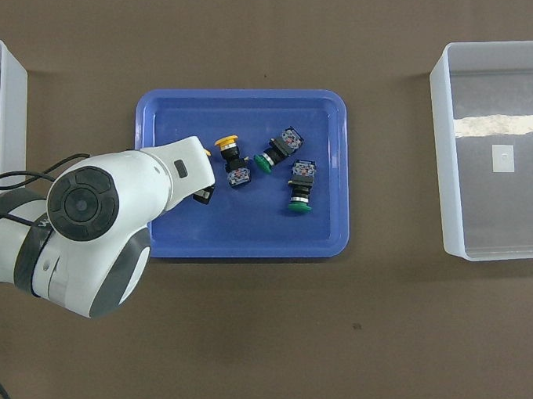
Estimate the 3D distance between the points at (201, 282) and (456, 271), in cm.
41.0
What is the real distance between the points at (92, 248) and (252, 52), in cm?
49.9
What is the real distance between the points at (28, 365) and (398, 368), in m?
0.57
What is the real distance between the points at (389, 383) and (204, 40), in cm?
63.5
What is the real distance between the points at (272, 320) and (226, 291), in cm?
8.5
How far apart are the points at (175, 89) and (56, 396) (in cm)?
51.5
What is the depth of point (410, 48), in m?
0.92
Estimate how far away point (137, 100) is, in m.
0.89
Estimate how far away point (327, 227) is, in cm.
86.5
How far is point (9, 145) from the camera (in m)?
0.80
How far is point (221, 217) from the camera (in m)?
0.86
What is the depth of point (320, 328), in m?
0.85
